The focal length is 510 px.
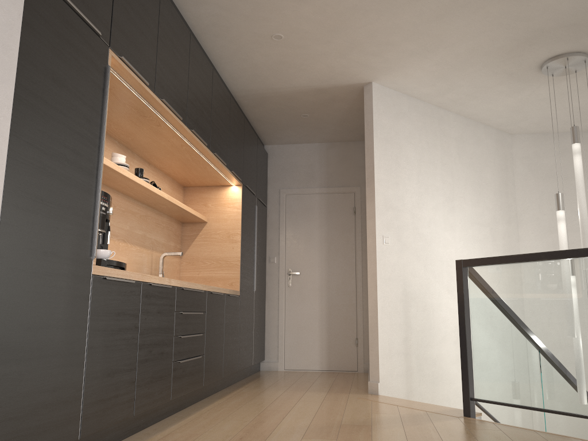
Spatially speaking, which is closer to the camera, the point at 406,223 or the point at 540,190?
the point at 406,223

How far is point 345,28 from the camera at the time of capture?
3733mm

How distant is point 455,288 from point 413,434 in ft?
7.71

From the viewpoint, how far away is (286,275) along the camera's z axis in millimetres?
5996

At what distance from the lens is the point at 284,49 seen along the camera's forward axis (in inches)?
159

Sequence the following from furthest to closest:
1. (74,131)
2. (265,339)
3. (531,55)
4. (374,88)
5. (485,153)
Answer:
1. (265,339)
2. (485,153)
3. (374,88)
4. (531,55)
5. (74,131)

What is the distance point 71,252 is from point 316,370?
4.14m

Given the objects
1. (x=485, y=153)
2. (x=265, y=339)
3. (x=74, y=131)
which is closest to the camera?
(x=74, y=131)

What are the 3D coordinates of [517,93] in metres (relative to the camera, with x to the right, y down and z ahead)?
(2.11, -1.20, 4.80)

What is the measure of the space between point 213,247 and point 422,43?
2.59 m

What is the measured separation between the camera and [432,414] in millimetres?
3320

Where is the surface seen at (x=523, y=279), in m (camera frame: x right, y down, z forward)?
(1.38, 0.36, 3.06)

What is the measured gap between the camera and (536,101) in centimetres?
498

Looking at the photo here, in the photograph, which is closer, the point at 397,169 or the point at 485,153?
the point at 397,169

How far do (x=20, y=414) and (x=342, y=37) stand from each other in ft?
10.5

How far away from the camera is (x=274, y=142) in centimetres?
621

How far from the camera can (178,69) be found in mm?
3359

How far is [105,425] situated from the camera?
92.2 inches

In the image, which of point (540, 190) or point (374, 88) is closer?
point (374, 88)

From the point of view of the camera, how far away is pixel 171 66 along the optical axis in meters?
3.24

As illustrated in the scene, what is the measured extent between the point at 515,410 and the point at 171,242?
10.3 feet

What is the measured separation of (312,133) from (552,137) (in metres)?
2.75

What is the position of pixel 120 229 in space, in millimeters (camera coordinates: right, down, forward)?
(-1279, 70, 3748)
